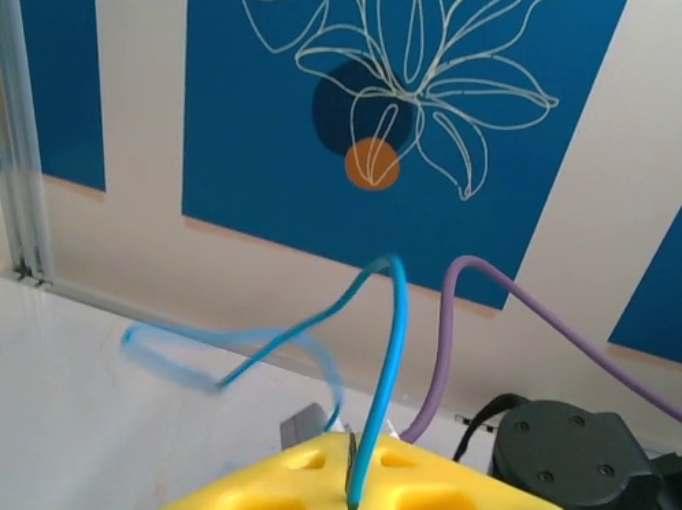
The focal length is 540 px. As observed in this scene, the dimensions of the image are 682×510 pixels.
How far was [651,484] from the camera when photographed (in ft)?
0.740

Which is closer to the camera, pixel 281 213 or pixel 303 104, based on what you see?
pixel 303 104

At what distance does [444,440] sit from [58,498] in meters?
0.394

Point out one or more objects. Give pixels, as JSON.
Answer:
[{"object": "blue cable", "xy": [392, 357]}]

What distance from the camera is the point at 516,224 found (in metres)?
0.579

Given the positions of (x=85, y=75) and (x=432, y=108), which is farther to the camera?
(x=85, y=75)

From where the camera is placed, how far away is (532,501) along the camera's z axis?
6.6cm

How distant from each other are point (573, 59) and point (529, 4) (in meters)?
0.064

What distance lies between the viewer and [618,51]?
1.574 ft

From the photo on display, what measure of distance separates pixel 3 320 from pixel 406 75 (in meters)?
0.553

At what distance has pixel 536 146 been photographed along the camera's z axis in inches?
21.12

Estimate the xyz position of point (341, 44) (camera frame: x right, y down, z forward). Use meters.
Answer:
(0.001, -0.212, 0.543)

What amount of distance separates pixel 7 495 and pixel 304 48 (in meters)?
0.505

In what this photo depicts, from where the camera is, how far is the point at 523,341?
0.642m

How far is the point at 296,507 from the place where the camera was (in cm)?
7.2

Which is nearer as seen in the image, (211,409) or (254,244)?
(211,409)

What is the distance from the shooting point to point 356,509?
0.066 meters

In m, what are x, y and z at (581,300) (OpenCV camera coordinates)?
(0.269, 0.051, 0.598)
